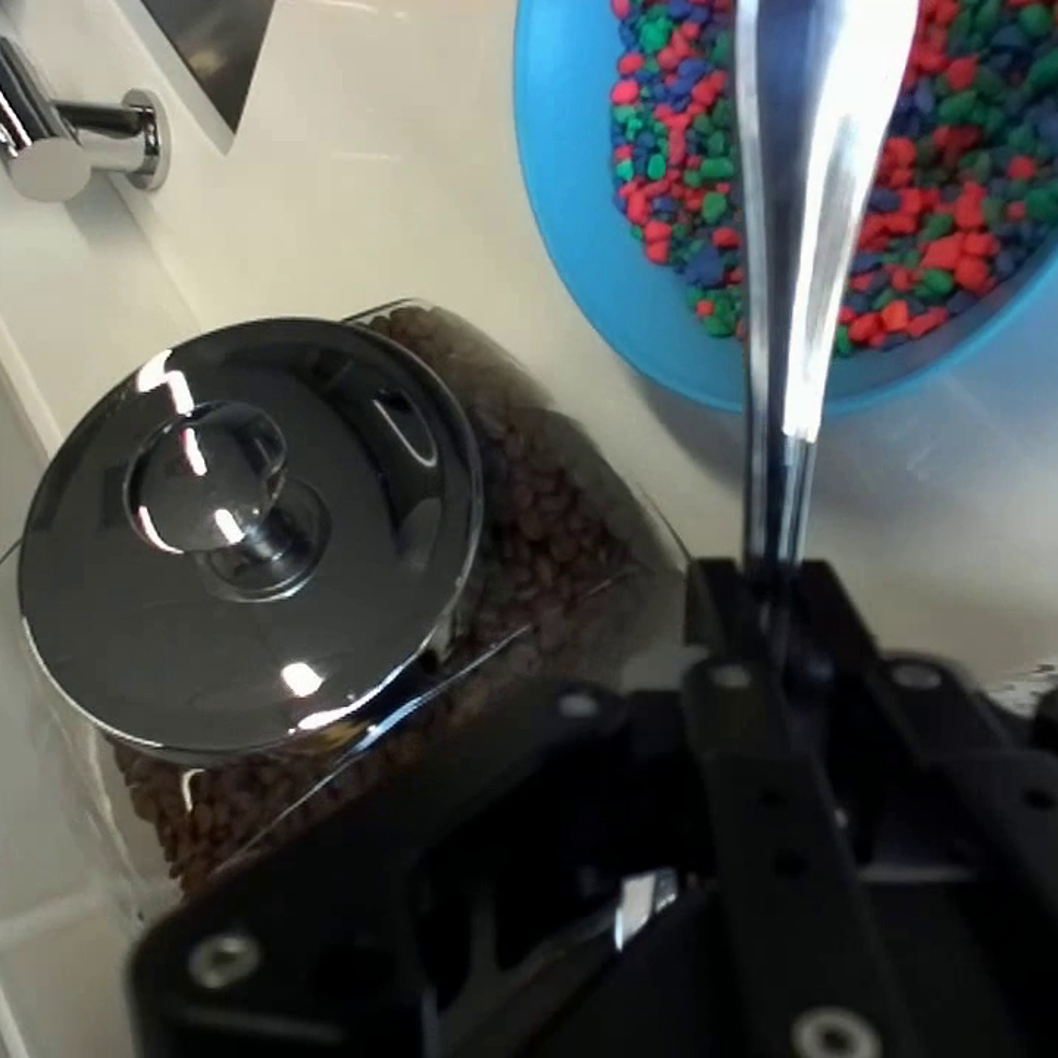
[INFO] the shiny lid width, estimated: 127 mm.
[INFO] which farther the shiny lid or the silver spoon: The shiny lid.
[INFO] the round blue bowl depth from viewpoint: 317 mm.
